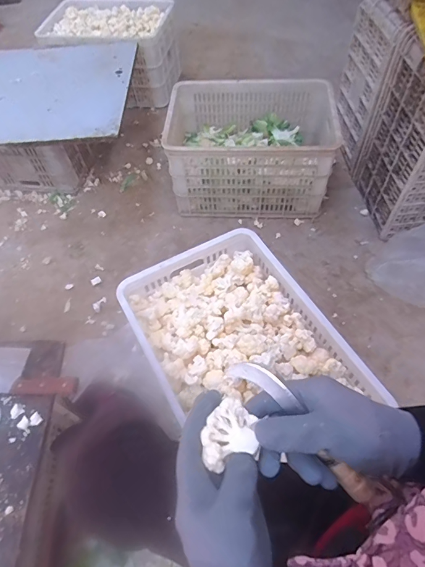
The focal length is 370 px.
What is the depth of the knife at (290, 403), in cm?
35.8
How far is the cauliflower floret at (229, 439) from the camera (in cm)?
34.6
